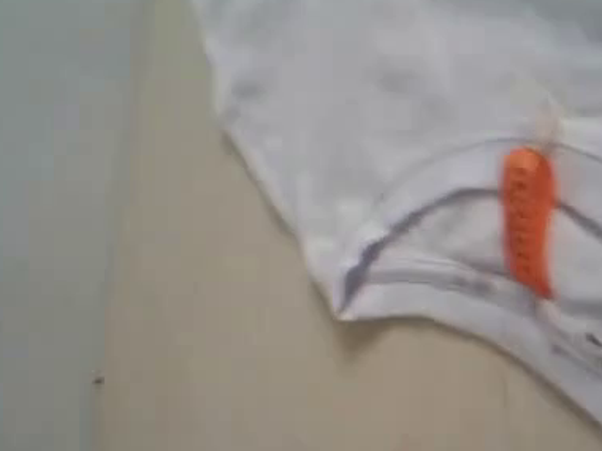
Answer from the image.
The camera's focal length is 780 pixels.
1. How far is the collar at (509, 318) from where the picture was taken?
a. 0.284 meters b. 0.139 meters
a
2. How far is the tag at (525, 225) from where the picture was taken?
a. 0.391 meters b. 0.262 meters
b
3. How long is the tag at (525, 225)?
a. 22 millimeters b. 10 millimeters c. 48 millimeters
c
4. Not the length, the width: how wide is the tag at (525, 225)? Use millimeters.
16 millimeters
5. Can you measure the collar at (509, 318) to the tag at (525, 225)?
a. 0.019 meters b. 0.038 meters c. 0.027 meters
b
